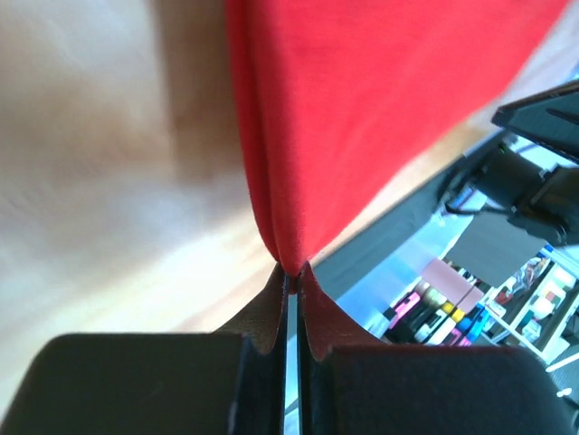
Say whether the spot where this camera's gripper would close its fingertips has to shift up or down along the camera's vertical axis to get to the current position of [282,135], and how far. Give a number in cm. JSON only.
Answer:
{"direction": "up", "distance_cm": 5.0}

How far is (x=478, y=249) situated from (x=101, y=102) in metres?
3.01

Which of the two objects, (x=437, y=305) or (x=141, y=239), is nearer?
(x=141, y=239)

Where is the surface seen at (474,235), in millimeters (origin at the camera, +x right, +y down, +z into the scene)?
(1368, 115, 2684)

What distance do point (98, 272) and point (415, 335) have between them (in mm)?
4300

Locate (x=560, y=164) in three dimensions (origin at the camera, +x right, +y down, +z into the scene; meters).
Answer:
(0.308, -0.065, 0.405)

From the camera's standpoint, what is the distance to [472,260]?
2.77 meters

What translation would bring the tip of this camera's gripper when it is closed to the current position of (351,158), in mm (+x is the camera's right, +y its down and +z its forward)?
(28, -51, 23)

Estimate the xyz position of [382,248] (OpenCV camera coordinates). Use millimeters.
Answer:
(96, 32, 392)

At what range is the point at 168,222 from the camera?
0.439 feet

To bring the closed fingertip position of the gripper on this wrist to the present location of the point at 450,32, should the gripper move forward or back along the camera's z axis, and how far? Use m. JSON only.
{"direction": "forward", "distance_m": 0.020}

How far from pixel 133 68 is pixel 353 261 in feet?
0.94

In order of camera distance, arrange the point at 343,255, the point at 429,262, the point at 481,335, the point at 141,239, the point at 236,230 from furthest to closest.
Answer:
the point at 481,335, the point at 429,262, the point at 343,255, the point at 236,230, the point at 141,239

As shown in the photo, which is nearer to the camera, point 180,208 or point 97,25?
point 97,25

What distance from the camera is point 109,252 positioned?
0.12 m

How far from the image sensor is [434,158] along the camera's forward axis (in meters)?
0.32

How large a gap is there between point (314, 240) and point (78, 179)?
0.310 feet

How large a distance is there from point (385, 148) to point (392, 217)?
6.36 inches

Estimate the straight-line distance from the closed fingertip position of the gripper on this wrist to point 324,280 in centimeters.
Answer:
17.5

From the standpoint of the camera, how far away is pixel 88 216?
10.7 centimetres

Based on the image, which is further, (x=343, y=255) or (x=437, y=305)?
(x=437, y=305)

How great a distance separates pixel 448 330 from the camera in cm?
398.3

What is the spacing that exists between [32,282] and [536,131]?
32.4cm

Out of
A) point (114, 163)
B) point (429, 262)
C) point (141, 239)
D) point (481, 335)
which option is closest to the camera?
point (114, 163)

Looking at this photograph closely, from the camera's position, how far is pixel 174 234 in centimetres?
14.0

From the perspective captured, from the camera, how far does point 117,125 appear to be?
0.10m

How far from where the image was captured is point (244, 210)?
0.541ft
